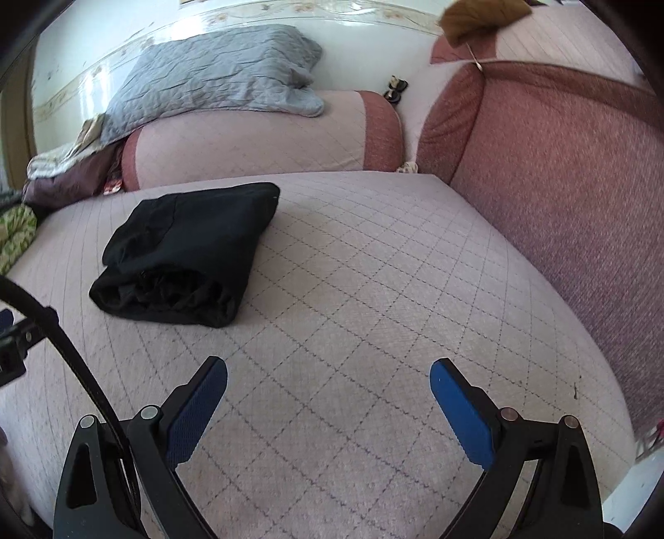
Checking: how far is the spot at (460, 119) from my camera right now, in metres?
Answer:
0.499 m
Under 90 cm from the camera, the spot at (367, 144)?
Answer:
yes
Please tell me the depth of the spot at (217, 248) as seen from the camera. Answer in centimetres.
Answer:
19.6 cm
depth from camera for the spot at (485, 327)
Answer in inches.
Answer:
8.1 in
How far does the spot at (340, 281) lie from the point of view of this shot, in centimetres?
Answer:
25.6 cm
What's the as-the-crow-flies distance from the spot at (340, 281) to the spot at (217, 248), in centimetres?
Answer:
12.3 cm
